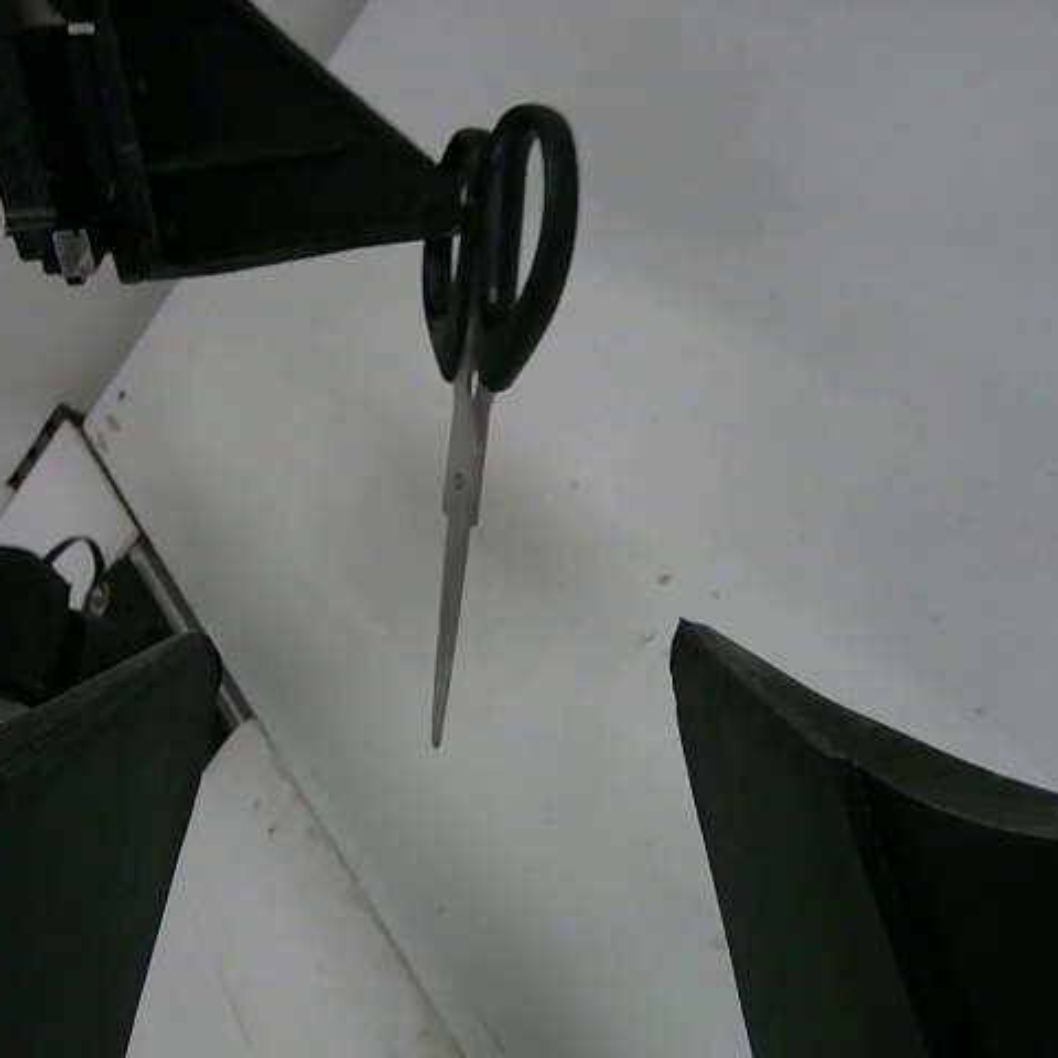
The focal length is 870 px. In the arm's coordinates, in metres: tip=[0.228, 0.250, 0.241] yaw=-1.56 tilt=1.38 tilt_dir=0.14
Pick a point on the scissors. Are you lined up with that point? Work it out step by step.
Scissors: at (486, 320)
Where the gripper would land if lowered straight down: (808, 812)
Error right in the image ≈ 0.003 m
Error up in the image ≈ 0.079 m
Image right, in the arm's axes = (cos(yaw), sin(yaw)) = (cos(-1.56), sin(-1.56)) = (0.011, -1.000)
Image up, in the arm's axes = (-sin(yaw), cos(yaw)) = (1.000, 0.011)
Move = error right × image right + error up × image up = 0.003 × (0.011, -1.000) + 0.079 × (1.000, 0.011) = (0.079, -0.002) m
Target = tip + move = (0.228, 0.250) + (0.079, -0.002) = (0.307, 0.248) m
Length of the move = √(0.079² + (-0.002)²) = 0.079 m
Lined up (within 0.02 m)? 0.079 ≥ 0.02, so no
